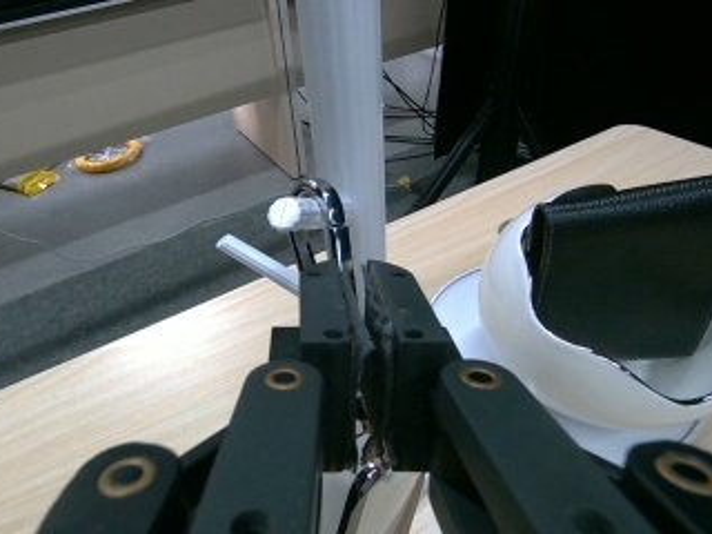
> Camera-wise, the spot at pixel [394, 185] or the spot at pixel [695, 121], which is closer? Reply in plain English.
the spot at pixel [695, 121]
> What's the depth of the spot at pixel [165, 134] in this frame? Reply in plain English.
That's 218 centimetres.
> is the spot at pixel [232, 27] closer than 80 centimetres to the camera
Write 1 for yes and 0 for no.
0
